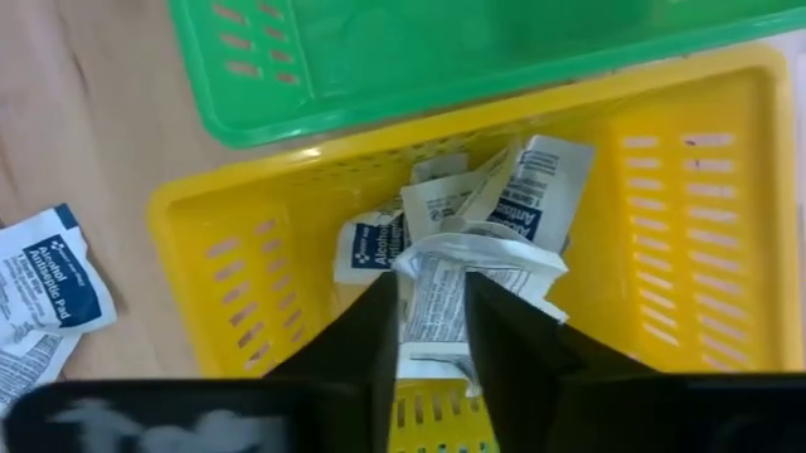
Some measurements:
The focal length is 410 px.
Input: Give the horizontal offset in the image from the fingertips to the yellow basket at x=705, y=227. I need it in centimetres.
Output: Right by 8.0 cm.
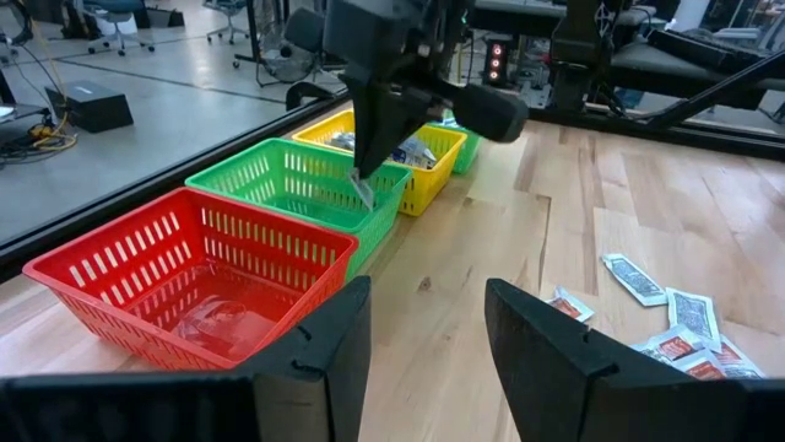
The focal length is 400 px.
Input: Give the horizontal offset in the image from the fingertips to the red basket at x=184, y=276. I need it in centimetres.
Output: Left by 17.7 cm.
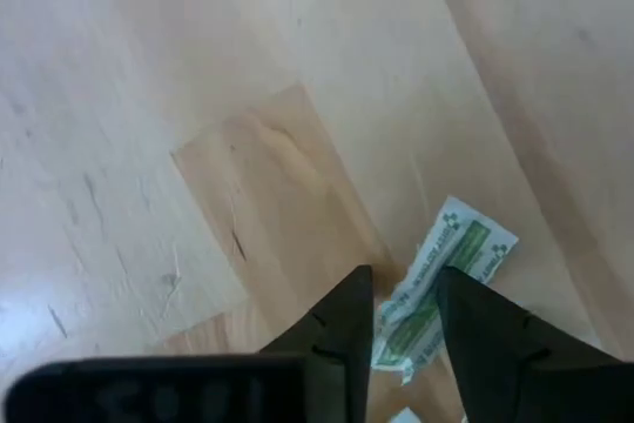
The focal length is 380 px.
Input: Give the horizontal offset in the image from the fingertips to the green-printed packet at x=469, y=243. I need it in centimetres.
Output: Right by 1.4 cm.
